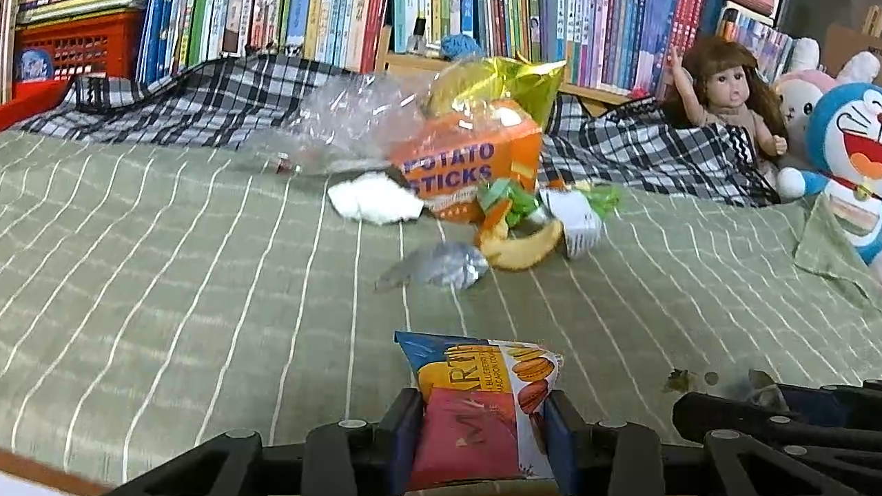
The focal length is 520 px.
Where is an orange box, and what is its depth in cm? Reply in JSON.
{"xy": [460, 152], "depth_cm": 35.5}
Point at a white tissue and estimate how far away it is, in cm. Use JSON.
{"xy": [372, 198], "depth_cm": 35.5}
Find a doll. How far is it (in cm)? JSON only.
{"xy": [721, 87], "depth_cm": 64.3}
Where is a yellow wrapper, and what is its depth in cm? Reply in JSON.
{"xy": [487, 77], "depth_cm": 43.8}
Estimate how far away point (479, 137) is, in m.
0.36
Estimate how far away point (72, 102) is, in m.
0.48
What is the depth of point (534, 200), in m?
0.38
